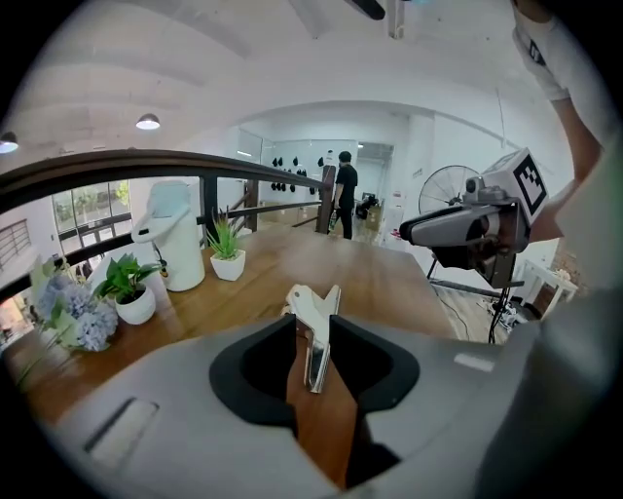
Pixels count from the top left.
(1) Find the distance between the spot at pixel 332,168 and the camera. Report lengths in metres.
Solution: ~1.757m.
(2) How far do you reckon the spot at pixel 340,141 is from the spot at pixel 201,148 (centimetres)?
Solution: ~329.2cm.
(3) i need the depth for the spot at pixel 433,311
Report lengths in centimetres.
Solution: ~21.5cm.
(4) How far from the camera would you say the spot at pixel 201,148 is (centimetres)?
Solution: ~254.3cm.
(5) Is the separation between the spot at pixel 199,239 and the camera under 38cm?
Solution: Yes.
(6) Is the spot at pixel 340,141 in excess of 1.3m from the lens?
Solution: Yes.
